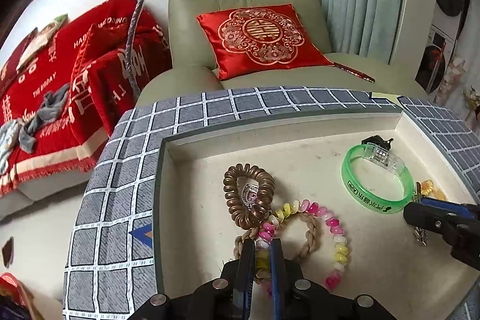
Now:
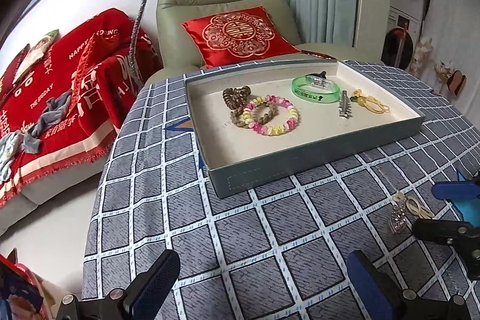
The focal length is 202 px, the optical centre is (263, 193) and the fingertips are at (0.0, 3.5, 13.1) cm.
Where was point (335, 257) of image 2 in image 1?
out of view
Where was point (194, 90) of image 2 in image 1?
[181, 152]
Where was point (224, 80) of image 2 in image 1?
[232, 136]
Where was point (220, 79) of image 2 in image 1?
[226, 135]
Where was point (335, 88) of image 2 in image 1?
[406, 176]
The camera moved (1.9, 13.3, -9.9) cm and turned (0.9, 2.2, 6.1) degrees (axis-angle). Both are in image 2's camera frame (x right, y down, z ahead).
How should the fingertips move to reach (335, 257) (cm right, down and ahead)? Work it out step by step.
Same point in image 1: out of view, so can't triangulate
Depth ~ 13.4 cm
Right of the camera ~ 5.2 cm
Down from the camera ~ 4.7 cm
Offset = (right, down, depth) - fingertips = (5.2, 4.7, 13.4) - (0.0, 3.5, 13.1) = (5.2, 1.2, 0.3) cm
Between the fingers? no
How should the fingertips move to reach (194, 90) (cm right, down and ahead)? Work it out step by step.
Same point in image 1: (181, 152)
Lens distortion: too large to triangulate
Depth ~ 26.9 cm
Right of the camera ~ -10.6 cm
Down from the camera ~ -15.8 cm
Offset = (right, down, depth) - fingertips = (-10.6, -15.8, 26.9) - (0.0, 3.5, 13.1) = (-10.6, -19.3, 13.8) cm
Between the fingers? no
